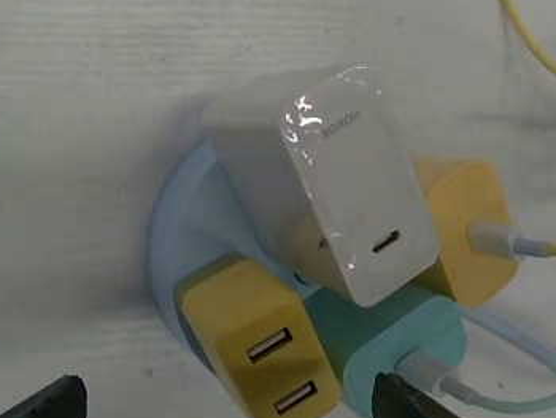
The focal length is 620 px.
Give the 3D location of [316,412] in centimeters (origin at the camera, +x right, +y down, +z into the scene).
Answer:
(1.1, 5.6, 16.7)

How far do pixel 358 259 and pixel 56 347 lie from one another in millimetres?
115

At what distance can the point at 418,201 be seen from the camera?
155 millimetres

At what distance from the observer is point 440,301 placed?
0.180 meters

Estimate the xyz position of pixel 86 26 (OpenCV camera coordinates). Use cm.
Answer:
(-5.9, -5.6, 19.6)

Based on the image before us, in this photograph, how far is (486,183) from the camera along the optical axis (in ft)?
0.590

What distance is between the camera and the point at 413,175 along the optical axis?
153 millimetres

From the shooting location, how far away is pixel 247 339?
6.08 inches

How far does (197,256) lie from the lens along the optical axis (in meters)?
0.203

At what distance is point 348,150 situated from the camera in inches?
5.68

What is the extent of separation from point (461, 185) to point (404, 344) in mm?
48

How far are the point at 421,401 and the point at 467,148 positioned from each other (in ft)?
0.546

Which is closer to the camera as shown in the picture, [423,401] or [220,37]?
[423,401]

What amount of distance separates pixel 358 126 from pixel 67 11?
4.10 inches

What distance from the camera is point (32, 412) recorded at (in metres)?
0.112

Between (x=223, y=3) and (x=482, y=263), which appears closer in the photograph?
(x=482, y=263)

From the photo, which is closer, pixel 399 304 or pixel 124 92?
pixel 399 304
